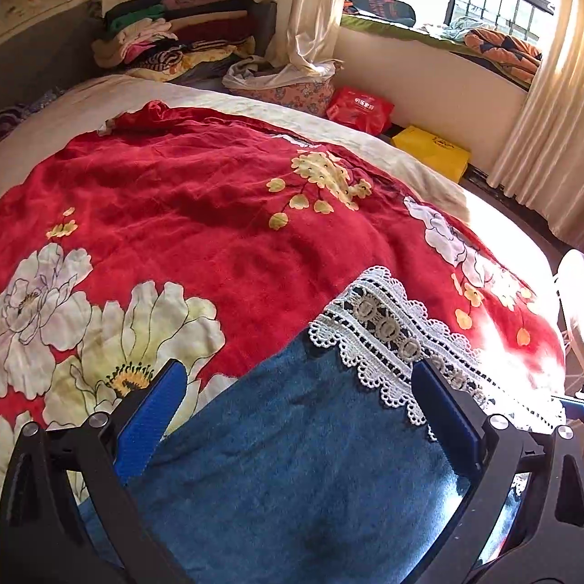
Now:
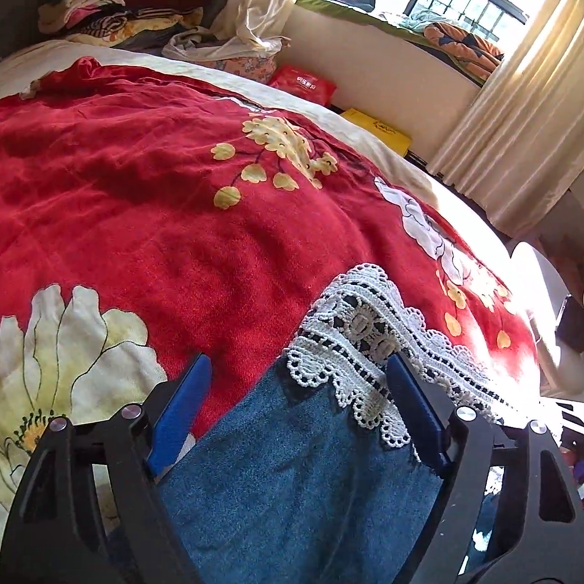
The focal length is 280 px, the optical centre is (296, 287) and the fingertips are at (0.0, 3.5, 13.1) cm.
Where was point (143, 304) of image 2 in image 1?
[215, 294]
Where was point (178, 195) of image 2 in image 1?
[242, 219]
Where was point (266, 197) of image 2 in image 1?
[308, 220]
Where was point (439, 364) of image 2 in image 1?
[435, 346]
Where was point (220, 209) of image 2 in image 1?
[273, 229]
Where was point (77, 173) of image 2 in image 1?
[163, 202]
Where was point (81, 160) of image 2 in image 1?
[165, 192]
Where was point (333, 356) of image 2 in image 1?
[342, 328]
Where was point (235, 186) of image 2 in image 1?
[284, 212]
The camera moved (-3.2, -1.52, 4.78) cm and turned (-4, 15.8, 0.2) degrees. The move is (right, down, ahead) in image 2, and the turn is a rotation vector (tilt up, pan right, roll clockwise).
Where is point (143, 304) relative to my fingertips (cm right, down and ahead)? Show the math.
In image 1: (215, 294)
Lens distortion: too large to triangulate
Estimated depth ~ 11.9 cm
Right of the camera ~ -7.3 cm
Down from the camera ~ 0.8 cm
Offset = (right, down, depth) - fingertips = (-7.3, 0.8, 11.9) - (0.0, 3.5, 13.1) = (-7.3, -2.7, -1.2) cm
Between the fingers? no
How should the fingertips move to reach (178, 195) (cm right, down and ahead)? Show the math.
In image 1: (242, 219)
Lens distortion: too large to triangulate
Estimated depth ~ 15.3 cm
Right of the camera ~ -7.2 cm
Down from the camera ~ -5.6 cm
Offset = (right, down, depth) - fingertips = (-7.2, -5.6, 15.3) - (0.0, 3.5, 13.1) = (-7.2, -9.1, 2.2) cm
Between the fingers? no
